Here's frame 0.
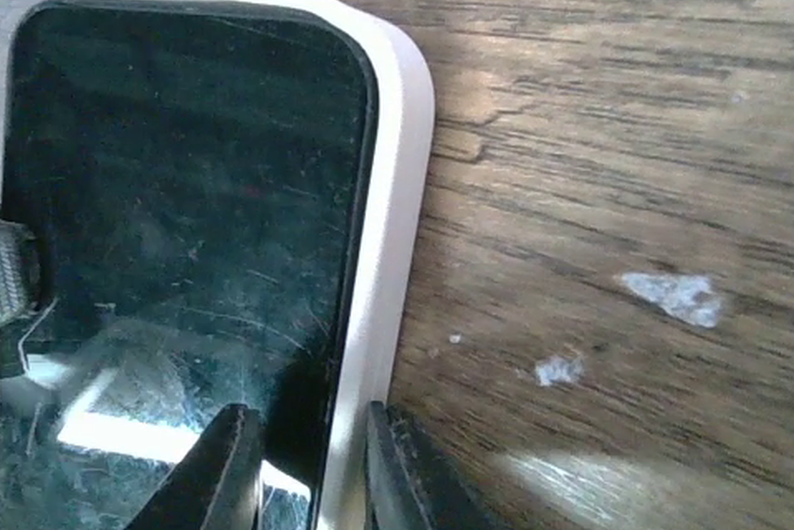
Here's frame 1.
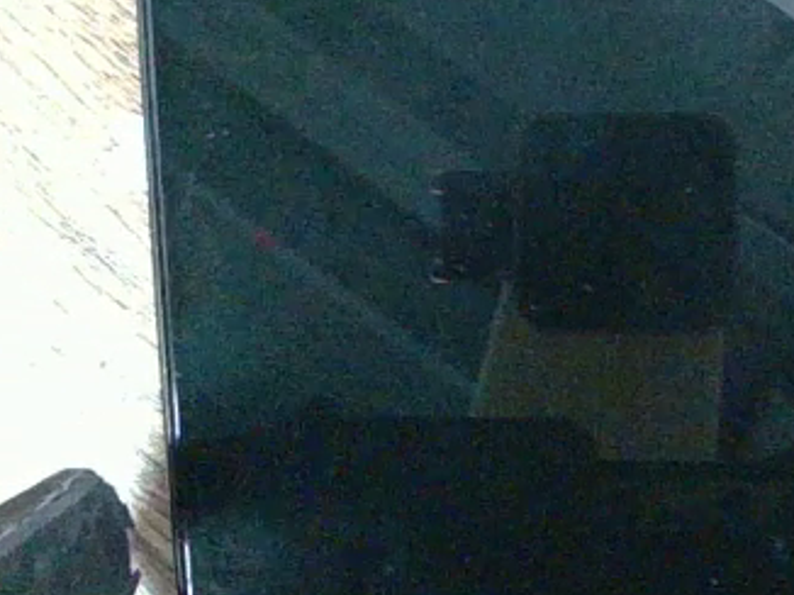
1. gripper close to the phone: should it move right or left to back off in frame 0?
right
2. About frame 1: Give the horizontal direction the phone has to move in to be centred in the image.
left
